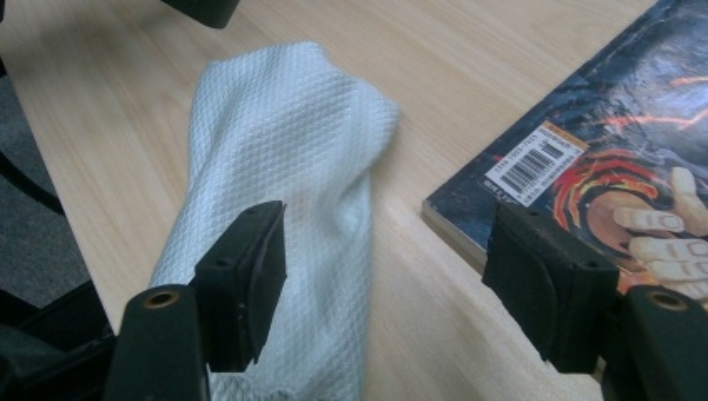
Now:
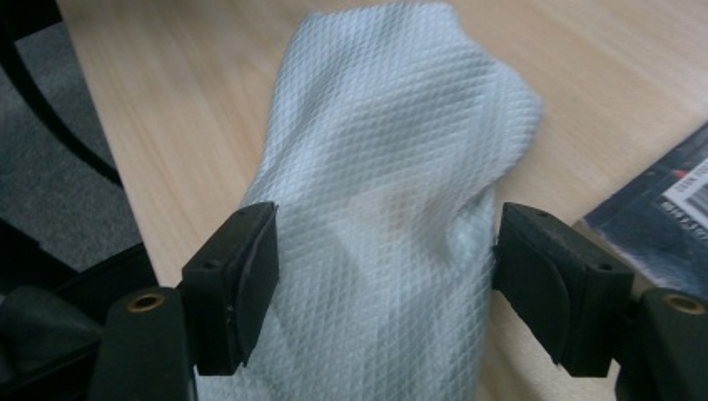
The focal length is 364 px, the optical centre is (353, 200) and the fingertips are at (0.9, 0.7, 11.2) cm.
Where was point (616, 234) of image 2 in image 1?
[449, 209]
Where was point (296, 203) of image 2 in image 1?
[211, 209]
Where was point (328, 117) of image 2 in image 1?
[229, 140]
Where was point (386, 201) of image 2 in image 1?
[287, 200]
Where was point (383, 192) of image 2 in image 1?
[284, 193]
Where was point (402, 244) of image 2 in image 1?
[305, 231]
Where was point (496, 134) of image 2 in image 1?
[363, 135]
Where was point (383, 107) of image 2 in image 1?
[272, 126]
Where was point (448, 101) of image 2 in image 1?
[323, 115]
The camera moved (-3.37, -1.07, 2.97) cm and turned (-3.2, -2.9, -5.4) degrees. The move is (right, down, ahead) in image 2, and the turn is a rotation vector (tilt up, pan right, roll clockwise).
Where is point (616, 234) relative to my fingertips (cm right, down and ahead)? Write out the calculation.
In image 1: (449, 209)
Lens distortion: small
Corrected for the turn = (449, 209) rotated by (3.2, 2.9, 5.4) degrees = (469, 199)
Parallax in x = 469 − 616 = -147 px
Pixels from centre = 469 − 353 = 116 px
Depth = (focal length × move right − pixels from centre × move ahead) ÷ parallax = (364 × (-3.37) − 116 × 2.97) ÷ (-147) = (-1226.68 − 344.52) ÷ (-147) = -1571.2 ÷ (-147) = 10.7 cm
Right of the camera = (x − centre x) × depth ÷ focal length = (616 − 353) × 10.7 ÷ 364 = 7.7 cm
Down from the camera = (y − centre y) × depth ÷ focal length = (234 − 200) × 10.7 ÷ 364 = 1.0 cm
From the fingertips = (right, down, depth) − fingertips = (7.7, 1.0, 10.7) − (0.9, 0.7, 11.2) = (6.8, 0.3, -0.5) cm
Between the fingers? no
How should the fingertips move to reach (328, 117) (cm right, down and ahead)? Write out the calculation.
In image 1: (229, 140)
Lens distortion: small
Corrected for the turn = (229, 140) rotated by (3.2, 2.9, 5.4) degrees = (255, 109)
Parallax in x = 255 − 328 = -73 px
Pixels from centre = 255 − 353 = -98 px
Depth = (focal length × move right − pixels from centre × move ahead) ÷ parallax = (364 × (-3.37) − (-98) × 2.97) ÷ (-73) = (-1226.68 − (-291.06)) ÷ (-73) = -935.62 ÷ (-73) = 12.8 cm
Right of the camera = (x − centre x) × depth ÷ focal length = (328 − 353) × 12.8 ÷ 364 = -0.9 cm
Down from the camera = (y − centre y) × depth ÷ focal length = (117 − 200) × 12.8 ÷ 364 = -2.9 cm
From the fingertips = (right, down, depth) − fingertips = (-0.9, -2.9, 12.8) − (0.9, 0.7, 11.2) = (-1.8, -3.6, 1.6) cm
Between the fingers? no
